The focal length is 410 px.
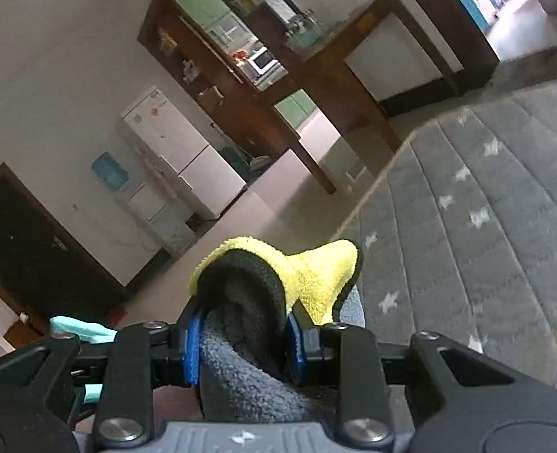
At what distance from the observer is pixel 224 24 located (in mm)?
4440

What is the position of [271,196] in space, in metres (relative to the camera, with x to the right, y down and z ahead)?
(-0.059, -0.266, 3.795)

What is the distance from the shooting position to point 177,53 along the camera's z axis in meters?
4.383

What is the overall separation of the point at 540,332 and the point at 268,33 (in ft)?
11.402

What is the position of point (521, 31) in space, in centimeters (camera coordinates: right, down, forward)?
(174.5, -133.3, 238.7)

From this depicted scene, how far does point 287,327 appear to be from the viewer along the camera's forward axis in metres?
0.113

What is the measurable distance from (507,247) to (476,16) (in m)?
2.997

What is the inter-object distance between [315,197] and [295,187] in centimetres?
46.2

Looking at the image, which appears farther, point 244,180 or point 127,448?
point 244,180

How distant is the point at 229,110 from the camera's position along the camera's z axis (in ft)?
15.152

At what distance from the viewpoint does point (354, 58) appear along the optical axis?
2818mm

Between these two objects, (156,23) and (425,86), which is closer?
(425,86)

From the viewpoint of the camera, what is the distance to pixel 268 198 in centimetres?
383.3

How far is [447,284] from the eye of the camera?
404 millimetres

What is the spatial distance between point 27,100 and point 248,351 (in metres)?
4.761

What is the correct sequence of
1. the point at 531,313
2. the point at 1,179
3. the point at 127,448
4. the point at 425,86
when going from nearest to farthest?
the point at 127,448 → the point at 531,313 → the point at 425,86 → the point at 1,179

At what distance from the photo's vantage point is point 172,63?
4525 mm

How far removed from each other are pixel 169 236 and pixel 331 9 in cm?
301.9

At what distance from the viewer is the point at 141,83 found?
4.385m

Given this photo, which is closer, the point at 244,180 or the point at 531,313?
the point at 531,313

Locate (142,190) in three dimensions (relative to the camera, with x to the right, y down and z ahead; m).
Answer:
(-1.490, -0.393, 4.476)

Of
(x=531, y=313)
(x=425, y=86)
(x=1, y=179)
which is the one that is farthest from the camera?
(x=1, y=179)

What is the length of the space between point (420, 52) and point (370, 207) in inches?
87.11
